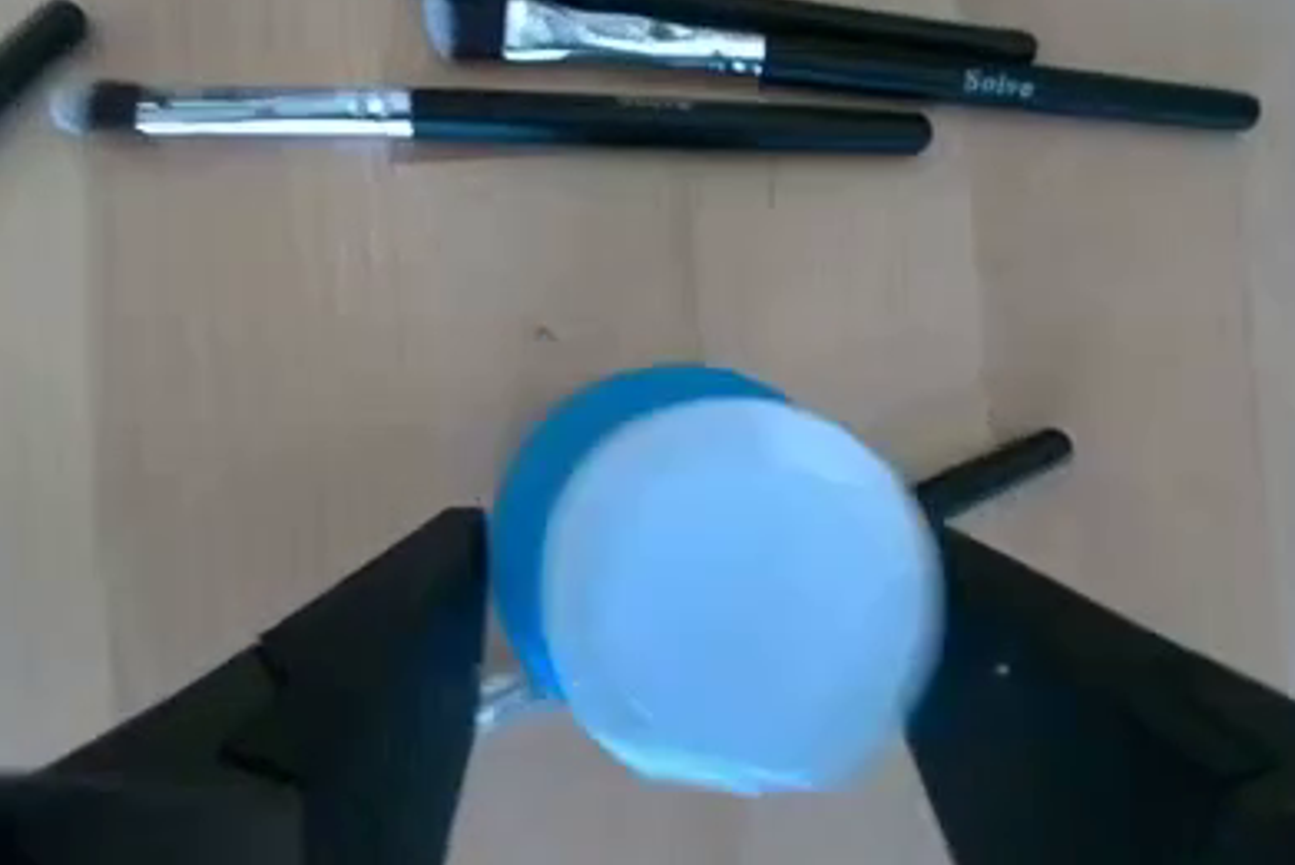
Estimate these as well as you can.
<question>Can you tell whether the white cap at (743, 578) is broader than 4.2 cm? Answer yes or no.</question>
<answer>No.</answer>
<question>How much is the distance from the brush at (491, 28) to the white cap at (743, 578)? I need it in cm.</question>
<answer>Roughly 11.6 cm.</answer>
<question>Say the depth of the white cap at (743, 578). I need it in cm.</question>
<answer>Roughly 7.8 cm.</answer>
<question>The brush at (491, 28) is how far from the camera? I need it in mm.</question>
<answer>Roughly 168 mm.</answer>
